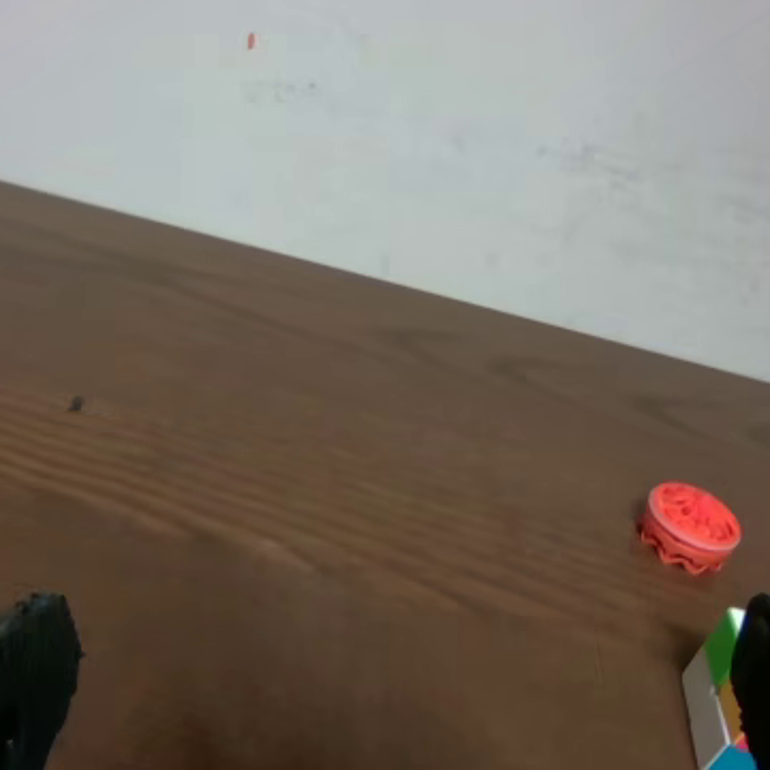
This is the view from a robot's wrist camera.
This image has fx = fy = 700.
Operator: Tell me the sideways offset of the orange round toy at [691, 527] relative to the end effector.
Options: right 162 mm | left 162 mm
Robot: right 162 mm
Operator: What's the depth of the orange round toy at [691, 527] in this frame?
Options: 377 mm | 601 mm | 236 mm
Robot: 377 mm
